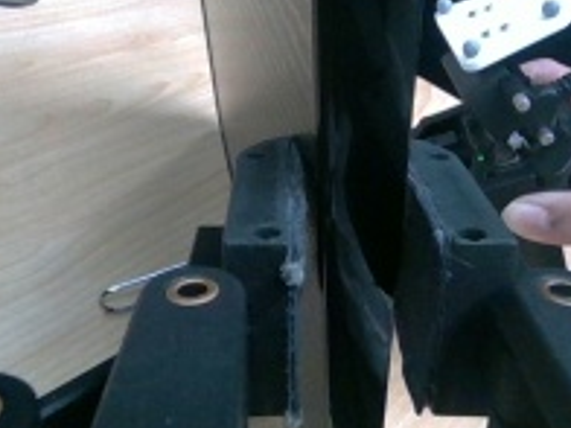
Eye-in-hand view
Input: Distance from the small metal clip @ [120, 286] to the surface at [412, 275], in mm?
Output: Approximately 234 mm.
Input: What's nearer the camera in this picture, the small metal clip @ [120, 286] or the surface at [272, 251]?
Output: The surface at [272, 251].
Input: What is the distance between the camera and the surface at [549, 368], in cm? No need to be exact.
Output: Approximately 6 cm.
